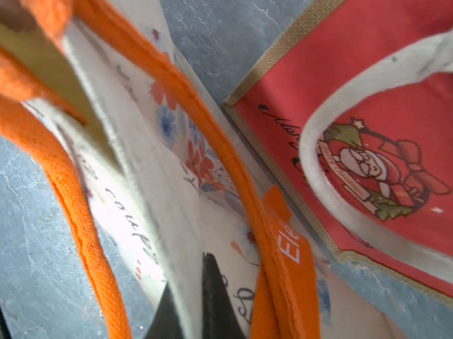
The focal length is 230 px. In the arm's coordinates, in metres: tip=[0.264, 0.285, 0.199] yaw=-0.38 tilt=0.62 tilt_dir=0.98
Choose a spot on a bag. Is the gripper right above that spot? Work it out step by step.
Bag: at (403, 178)
Spot straight below the gripper: (196, 265)
Offset right in the picture ≈ 0.168 m
Offset up in the picture ≈ 0.033 m
Picture right, in the arm's axes = (cos(yaw), sin(yaw)) = (cos(-0.38), sin(-0.38)) = (0.929, -0.371)
Picture up, in the arm's axes = (-sin(yaw), cos(yaw)) = (0.371, 0.929)
Move = offset right × picture right + offset up × picture up = 0.168 × (0.929, -0.371) + 0.033 × (0.371, 0.929) = (0.168, -0.032) m
Goal = tip + move = (0.264, 0.285) + (0.168, -0.032) = (0.432, 0.253) m
Length of the move = √(0.168² + (-0.032)²) = 0.171 m
Lined up (within 0.02 m)? 0.171 ≥ 0.02, so no
